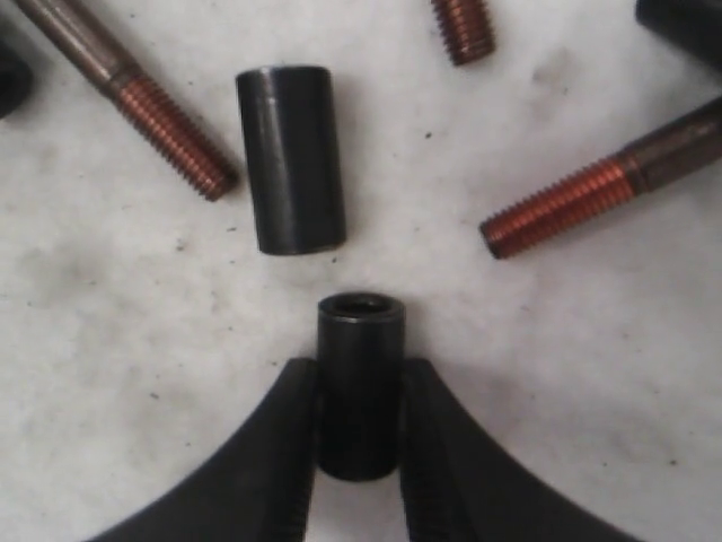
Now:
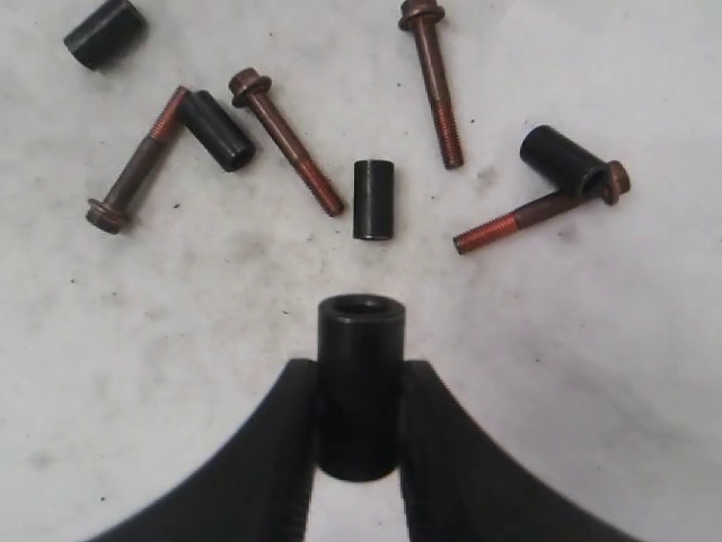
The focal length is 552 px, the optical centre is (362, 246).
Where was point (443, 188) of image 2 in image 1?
[452, 110]
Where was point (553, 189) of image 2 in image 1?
[713, 90]
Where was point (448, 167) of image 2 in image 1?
[459, 61]
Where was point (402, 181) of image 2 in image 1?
[355, 105]
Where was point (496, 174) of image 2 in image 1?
[577, 67]
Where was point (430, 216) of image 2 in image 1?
[426, 178]
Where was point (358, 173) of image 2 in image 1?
[247, 104]
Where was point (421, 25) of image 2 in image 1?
out of view
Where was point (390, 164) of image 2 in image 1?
[321, 72]
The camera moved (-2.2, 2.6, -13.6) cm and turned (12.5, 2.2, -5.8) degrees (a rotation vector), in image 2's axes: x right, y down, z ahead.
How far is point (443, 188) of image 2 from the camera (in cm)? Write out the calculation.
Same point in image 1: (452, 110)
Lens distortion: small
Corrected for the turn = (452, 110) rotated by (-12.5, -2.2, 5.8) degrees = (435, 242)
Shift in y = 242 - 188 = 54 px
Pixels from centre = 242 - 246 = -4 px
Depth = (focal length · move down - pixels from centre · move ahead) / shift = (552 · 2.6 - (-4) · (-13.6)) / 54 = (1435.2 - 54.4) / 54 = 1380.8 / 54 = 25.6 cm
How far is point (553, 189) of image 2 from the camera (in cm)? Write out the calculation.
Same point in image 1: (713, 90)
Lens distortion: small
Corrected for the turn = (713, 90) rotated by (-12.5, -2.2, 5.8) degrees = (682, 249)
Shift in x = 682 - 553 = 129 px
Pixels from centre = 682 - 362 = 320 px
Depth = (focal length · move right - pixels from centre · move ahead) / shift = (552 · (-2.2) - 320 · (-13.6)) / 129 = (-1214.4 - (-4352)) / 129 = 3137.6 / 129 = 24.3 cm
